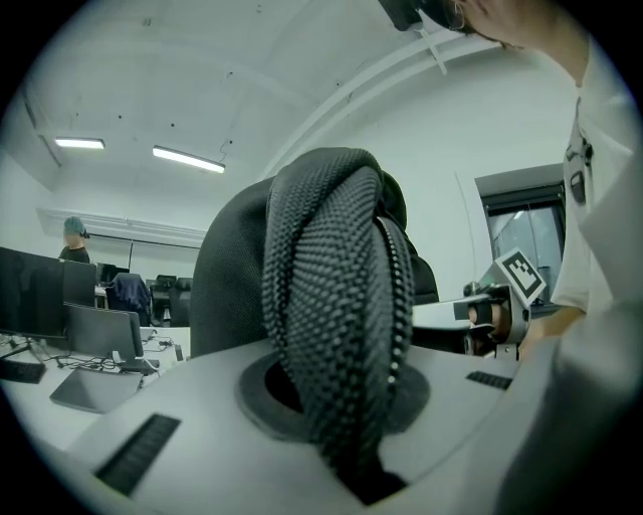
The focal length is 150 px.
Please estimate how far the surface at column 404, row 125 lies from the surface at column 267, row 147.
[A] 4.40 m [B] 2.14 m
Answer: B
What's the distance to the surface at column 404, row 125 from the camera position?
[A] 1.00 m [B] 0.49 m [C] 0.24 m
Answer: A
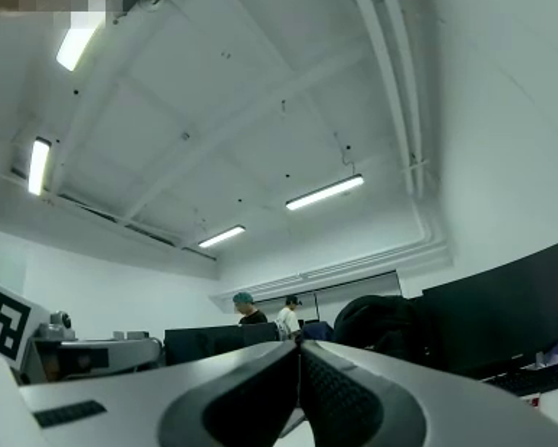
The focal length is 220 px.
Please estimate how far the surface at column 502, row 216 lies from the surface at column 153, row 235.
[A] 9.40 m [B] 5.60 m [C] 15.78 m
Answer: B
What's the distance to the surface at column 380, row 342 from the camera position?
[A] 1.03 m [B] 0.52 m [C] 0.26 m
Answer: B
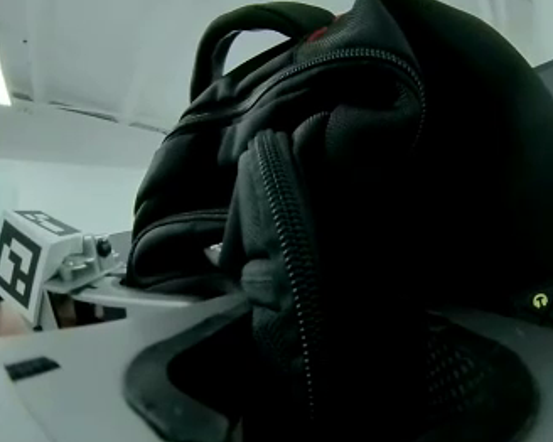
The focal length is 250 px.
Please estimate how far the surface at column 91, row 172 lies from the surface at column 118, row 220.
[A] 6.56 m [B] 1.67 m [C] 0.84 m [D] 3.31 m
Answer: C
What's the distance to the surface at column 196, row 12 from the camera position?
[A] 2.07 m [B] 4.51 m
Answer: A
